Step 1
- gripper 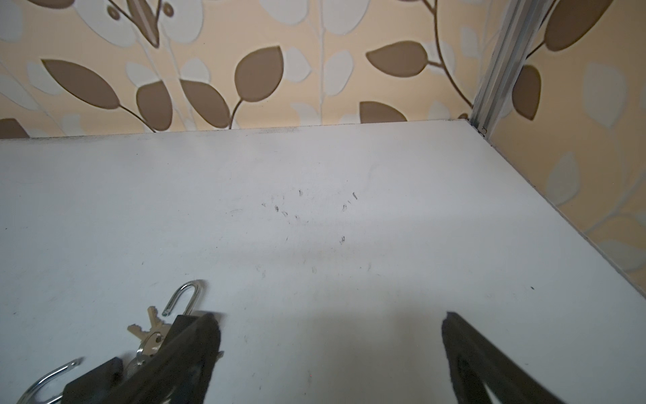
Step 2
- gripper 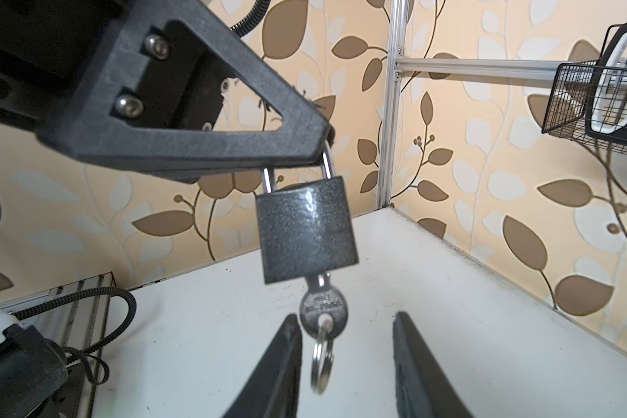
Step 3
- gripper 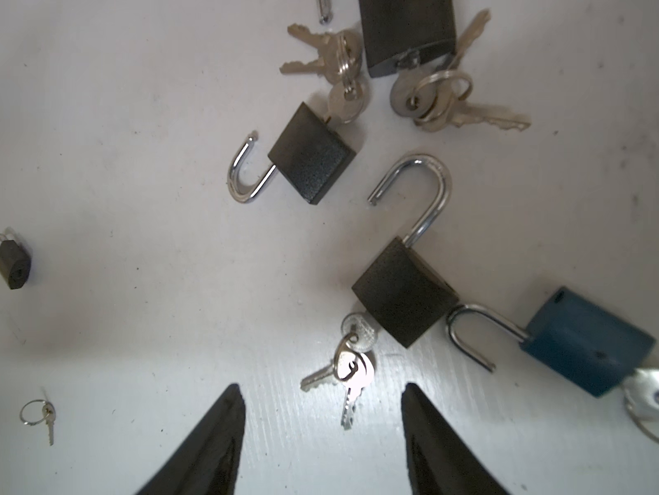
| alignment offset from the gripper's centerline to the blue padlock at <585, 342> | right 8cm, then up 2cm |
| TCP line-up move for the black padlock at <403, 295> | right 3cm, then up 2cm |
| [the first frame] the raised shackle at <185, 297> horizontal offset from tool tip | left 13cm |
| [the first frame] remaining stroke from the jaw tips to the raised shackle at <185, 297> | 8cm |
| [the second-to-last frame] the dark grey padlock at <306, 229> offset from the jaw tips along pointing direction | 1cm |
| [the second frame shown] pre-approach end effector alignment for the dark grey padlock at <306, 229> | left 1cm, then up 3cm |
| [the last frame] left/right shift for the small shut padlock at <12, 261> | left 27cm |
